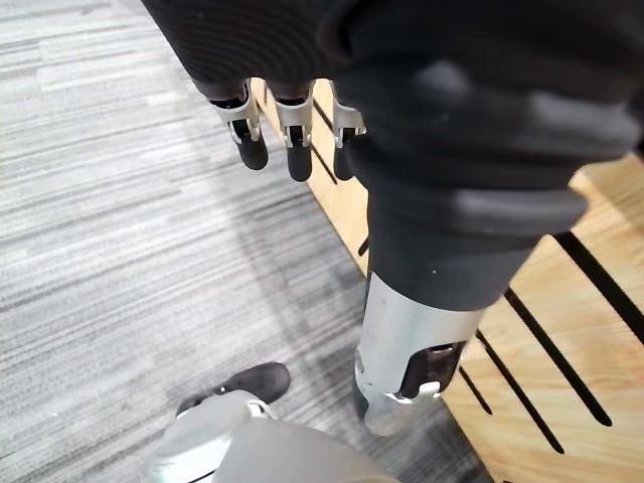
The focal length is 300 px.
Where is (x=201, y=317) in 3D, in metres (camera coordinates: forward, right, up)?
(0.599, -0.253, -0.132)

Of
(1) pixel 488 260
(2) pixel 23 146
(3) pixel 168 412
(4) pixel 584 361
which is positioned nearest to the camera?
(1) pixel 488 260

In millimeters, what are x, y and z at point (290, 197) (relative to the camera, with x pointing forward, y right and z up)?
(752, -99, 131)

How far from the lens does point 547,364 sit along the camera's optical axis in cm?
31.7

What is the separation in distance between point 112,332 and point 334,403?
43.3 cm

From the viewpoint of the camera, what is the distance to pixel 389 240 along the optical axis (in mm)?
68

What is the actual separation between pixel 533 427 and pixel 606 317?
214 mm

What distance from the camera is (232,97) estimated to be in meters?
0.12

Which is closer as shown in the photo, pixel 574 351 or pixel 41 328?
pixel 574 351

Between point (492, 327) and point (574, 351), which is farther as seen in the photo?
point (492, 327)

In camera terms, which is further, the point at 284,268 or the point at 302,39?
the point at 284,268

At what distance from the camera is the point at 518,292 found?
12.03 inches

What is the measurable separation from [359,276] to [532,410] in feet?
1.32

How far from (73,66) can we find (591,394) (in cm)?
122.0

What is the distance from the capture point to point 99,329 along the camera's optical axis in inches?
21.79

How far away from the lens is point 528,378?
1.147 ft

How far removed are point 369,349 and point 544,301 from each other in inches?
10.81

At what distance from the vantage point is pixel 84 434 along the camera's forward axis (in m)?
0.49

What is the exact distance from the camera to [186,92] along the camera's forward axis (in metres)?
0.83

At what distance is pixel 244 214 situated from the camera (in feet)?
2.33

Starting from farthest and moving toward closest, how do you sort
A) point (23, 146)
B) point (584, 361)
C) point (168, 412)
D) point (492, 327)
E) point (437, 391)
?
point (23, 146)
point (168, 412)
point (492, 327)
point (584, 361)
point (437, 391)

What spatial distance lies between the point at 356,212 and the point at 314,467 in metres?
0.42

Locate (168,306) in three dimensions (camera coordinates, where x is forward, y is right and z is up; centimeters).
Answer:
(59.6, -31.7, -10.9)
